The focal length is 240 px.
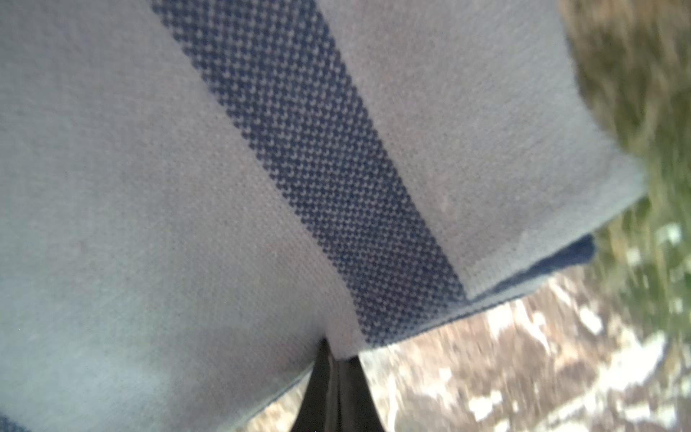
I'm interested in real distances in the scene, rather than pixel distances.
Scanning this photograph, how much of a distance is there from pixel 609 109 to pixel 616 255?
0.219 feet

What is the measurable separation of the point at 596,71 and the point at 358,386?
131 millimetres

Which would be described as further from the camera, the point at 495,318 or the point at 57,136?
the point at 495,318

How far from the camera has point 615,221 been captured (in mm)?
108

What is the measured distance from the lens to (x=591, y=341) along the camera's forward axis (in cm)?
13.0

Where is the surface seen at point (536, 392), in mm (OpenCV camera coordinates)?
(112, 94, 136)

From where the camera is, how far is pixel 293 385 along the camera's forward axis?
9.9cm

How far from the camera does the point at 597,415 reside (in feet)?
0.490

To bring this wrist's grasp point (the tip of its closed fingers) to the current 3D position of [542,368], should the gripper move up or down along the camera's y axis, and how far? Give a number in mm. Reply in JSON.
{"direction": "down", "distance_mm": 28}

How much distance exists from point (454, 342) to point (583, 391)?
98mm

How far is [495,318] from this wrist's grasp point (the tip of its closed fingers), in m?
0.079

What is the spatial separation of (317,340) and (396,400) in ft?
0.215

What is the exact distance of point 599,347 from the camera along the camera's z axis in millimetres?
132

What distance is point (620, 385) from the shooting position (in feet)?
0.470

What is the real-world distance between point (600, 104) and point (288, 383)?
0.157 metres

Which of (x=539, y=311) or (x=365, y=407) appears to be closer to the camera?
(x=365, y=407)

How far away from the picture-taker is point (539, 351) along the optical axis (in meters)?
0.127

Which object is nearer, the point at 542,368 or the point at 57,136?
the point at 57,136

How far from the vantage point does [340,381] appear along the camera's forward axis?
75mm

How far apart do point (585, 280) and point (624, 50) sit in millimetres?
92

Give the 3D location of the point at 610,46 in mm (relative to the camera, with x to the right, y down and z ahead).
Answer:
(97, -56, 86)

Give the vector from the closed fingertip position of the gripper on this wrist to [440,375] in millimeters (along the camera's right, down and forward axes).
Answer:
(52, 26, 28)

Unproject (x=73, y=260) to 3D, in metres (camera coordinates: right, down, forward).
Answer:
(-0.081, 0.013, 0.073)

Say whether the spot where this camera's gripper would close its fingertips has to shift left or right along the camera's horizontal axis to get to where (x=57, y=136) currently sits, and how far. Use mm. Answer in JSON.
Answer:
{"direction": "left", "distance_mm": 77}

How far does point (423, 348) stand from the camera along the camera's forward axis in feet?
0.382
